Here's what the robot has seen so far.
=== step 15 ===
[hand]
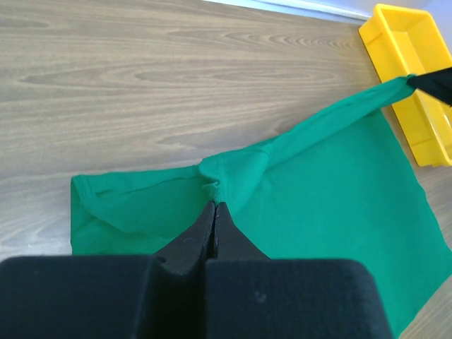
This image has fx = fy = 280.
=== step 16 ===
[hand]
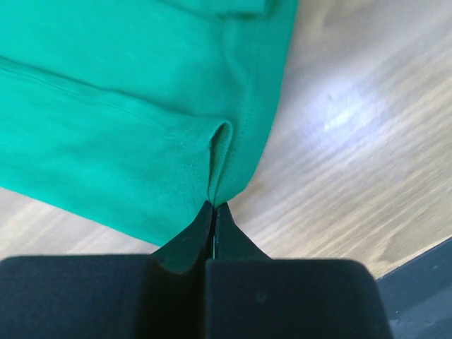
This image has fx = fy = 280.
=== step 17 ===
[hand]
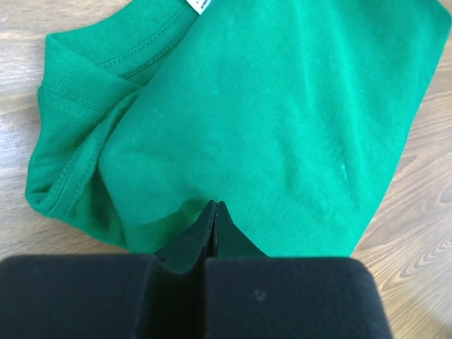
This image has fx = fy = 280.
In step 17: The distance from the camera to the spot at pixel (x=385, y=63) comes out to 22.1cm.
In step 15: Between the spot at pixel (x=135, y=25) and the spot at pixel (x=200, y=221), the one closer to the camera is the spot at pixel (x=200, y=221).
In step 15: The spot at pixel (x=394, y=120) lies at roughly 61.5cm from the camera.
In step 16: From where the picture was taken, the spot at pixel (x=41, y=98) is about 19.0cm away.
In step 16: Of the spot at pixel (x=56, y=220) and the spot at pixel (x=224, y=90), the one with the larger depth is the spot at pixel (x=56, y=220).
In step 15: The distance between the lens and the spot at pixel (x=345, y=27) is 62.8cm.
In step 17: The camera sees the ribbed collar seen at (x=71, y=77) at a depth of 11.7cm.
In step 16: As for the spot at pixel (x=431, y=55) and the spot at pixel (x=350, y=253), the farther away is the spot at pixel (x=350, y=253).
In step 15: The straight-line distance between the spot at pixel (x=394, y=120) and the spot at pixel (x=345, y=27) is 24.1cm.
